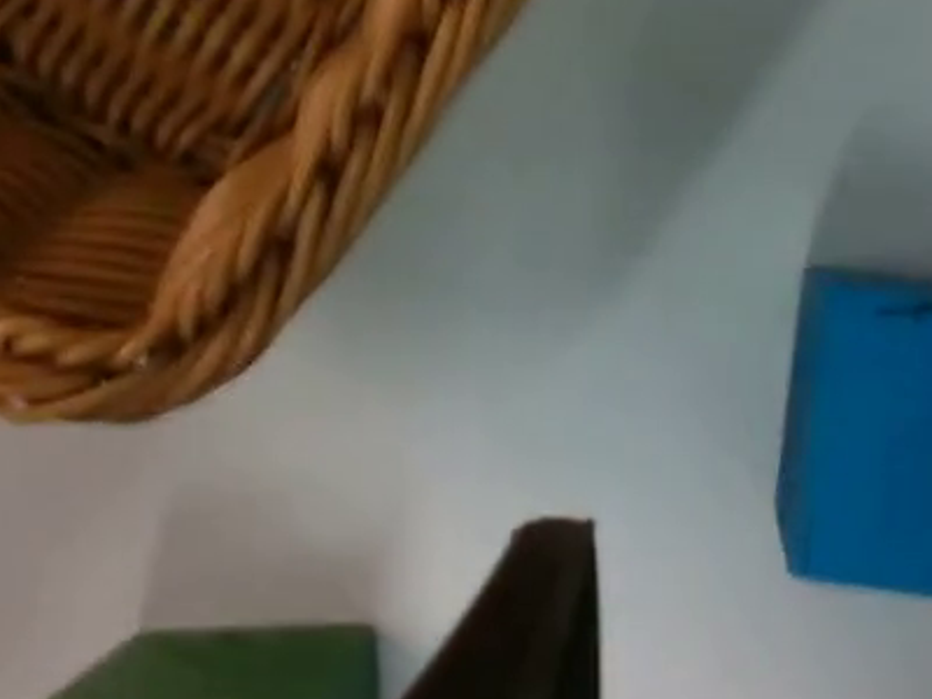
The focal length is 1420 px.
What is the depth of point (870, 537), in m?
0.23
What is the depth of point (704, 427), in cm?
28.2
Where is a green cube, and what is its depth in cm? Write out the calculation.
Pixel: (238, 688)
Edges: (68, 689), (376, 689)
Size in the image = 376 − 68 = 308 px
Actual size ≈ 5.5 cm
Distance = focal length × actual size ÷ size in the image = 1420 × 5.5 ÷ 308 = 25.4 cm
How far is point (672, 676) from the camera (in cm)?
28.3
